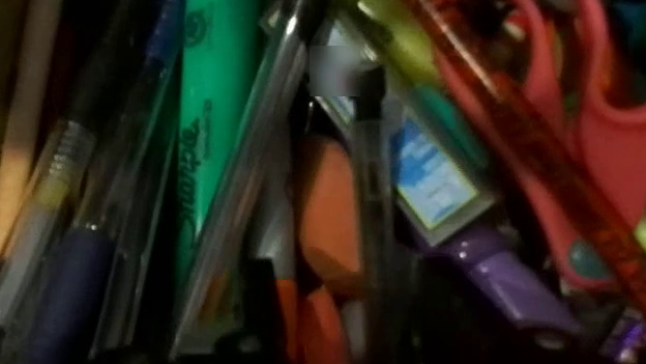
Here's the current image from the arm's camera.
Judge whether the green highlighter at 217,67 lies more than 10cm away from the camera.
Yes.
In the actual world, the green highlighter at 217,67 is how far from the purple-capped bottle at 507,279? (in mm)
I get 78mm.
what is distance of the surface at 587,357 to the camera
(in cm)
I'd say 12.9cm.
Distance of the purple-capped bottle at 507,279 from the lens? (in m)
The camera is 0.162m from the purple-capped bottle at 507,279.
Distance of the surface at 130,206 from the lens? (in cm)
That's 17.2cm.
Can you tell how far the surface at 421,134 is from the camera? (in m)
Estimated at 0.172m.
